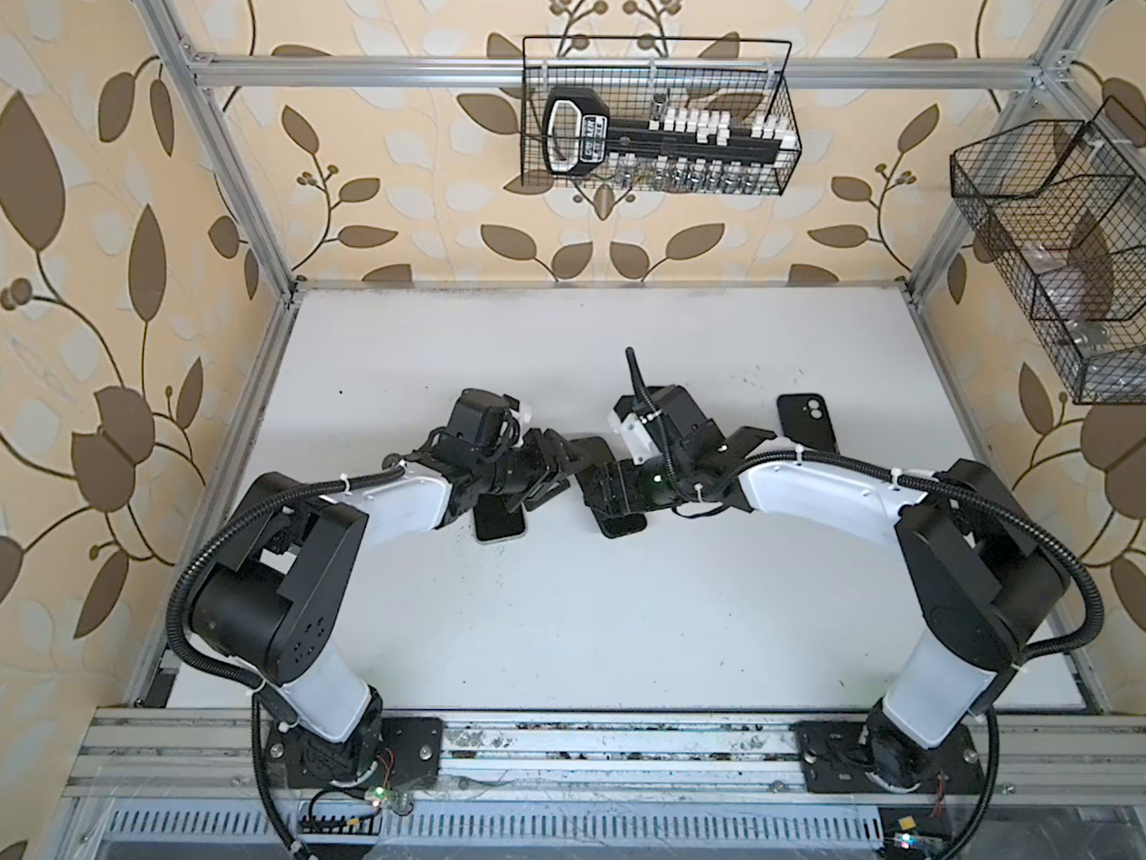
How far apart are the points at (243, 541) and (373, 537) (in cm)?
10.8
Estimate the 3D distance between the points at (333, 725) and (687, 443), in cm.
43.9
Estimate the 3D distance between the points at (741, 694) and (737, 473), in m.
0.35
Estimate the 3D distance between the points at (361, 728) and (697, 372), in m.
0.70
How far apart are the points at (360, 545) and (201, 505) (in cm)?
64.1
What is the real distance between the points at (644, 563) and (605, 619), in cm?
9.2
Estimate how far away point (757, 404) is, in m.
1.07
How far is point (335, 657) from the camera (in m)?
0.58
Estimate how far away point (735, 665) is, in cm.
82.3
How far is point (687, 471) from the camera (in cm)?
71.1
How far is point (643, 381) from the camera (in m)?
0.79
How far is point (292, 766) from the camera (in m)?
0.74
